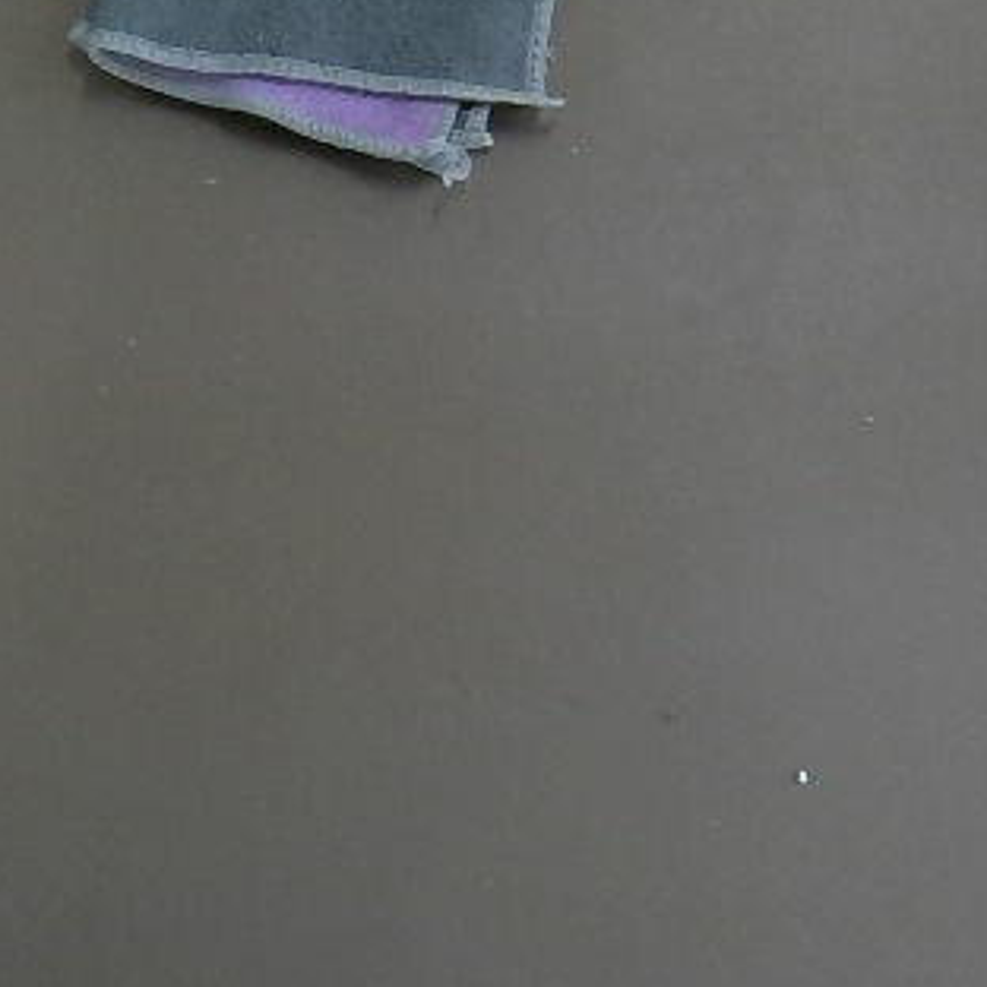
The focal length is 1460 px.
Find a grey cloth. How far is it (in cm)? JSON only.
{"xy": [292, 14], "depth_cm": 41.7}
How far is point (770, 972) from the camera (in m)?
0.379
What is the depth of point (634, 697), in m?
0.392
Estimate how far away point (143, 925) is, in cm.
38.0
